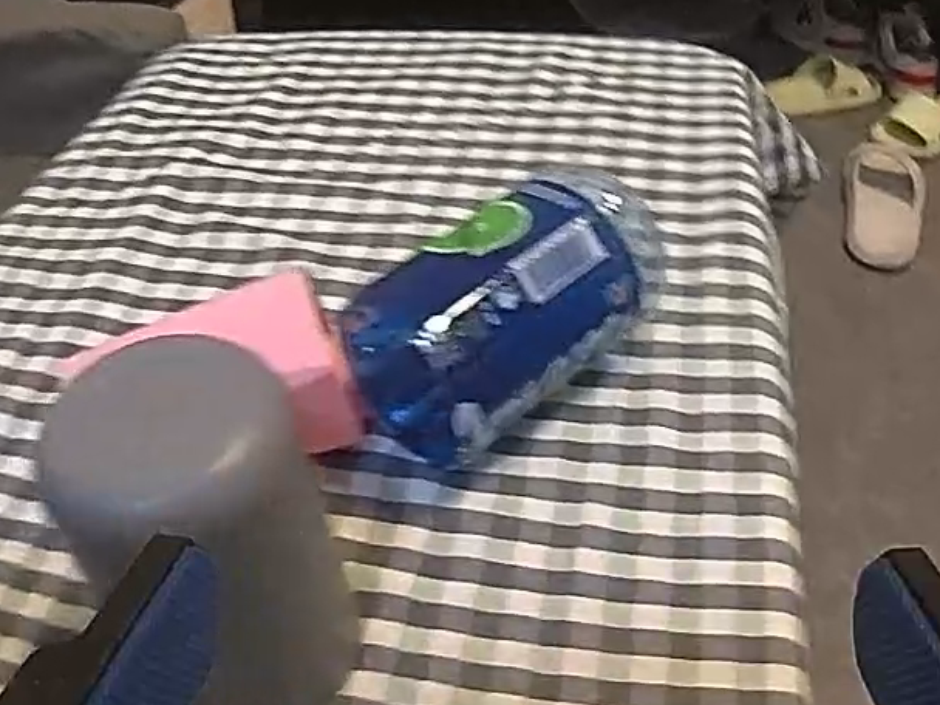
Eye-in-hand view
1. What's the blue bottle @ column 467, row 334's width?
6.6 cm
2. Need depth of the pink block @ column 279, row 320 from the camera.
30.2 cm
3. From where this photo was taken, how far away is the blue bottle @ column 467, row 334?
30.0 cm
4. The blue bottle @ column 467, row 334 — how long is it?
12.3 cm
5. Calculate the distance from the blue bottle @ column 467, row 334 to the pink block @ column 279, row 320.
6.2 cm
